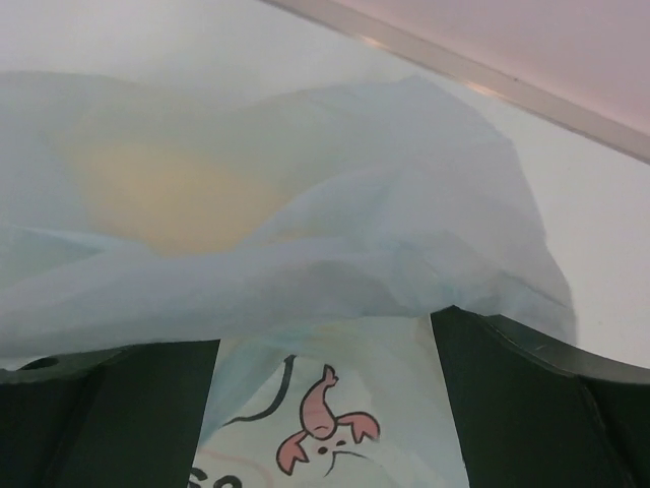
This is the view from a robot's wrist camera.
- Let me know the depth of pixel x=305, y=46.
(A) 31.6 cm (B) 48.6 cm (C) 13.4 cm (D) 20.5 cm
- A
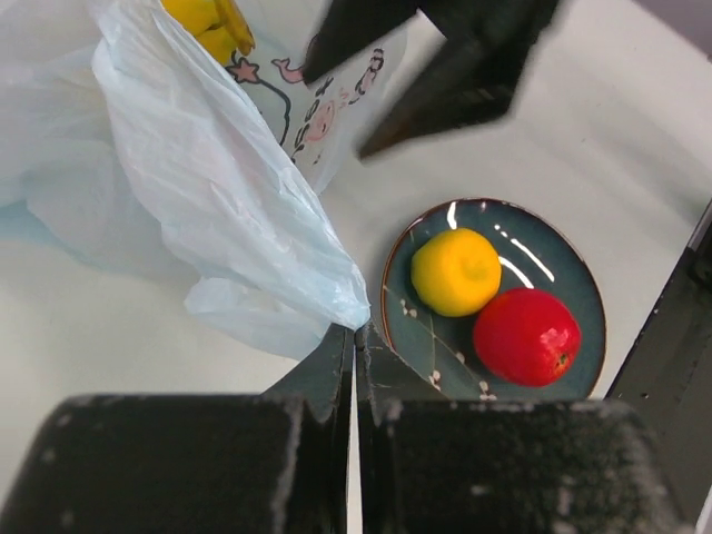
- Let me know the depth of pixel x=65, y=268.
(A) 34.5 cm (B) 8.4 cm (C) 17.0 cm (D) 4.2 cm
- A
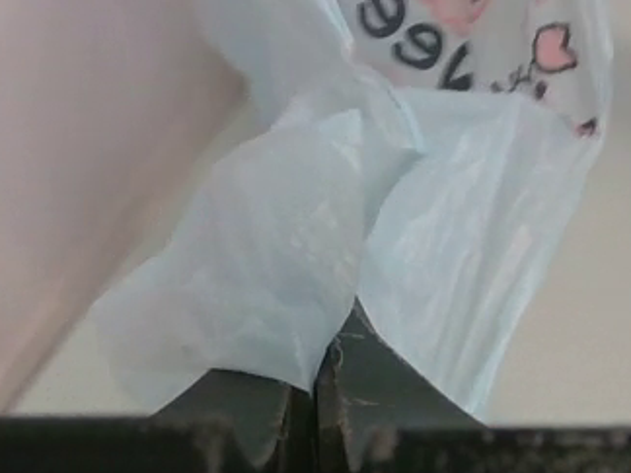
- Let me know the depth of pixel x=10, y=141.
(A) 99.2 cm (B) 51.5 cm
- B
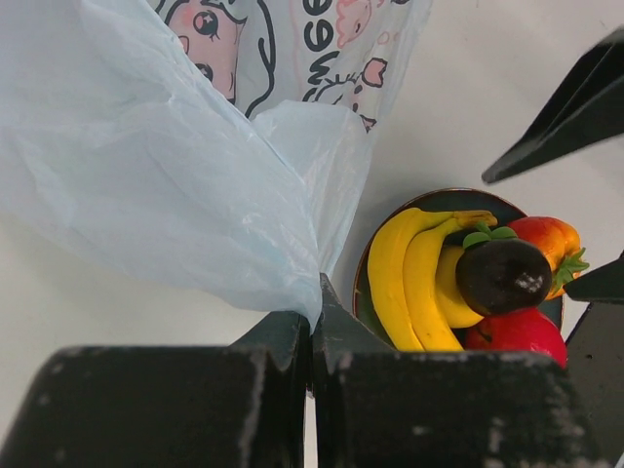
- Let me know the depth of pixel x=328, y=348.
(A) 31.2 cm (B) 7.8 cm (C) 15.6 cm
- B
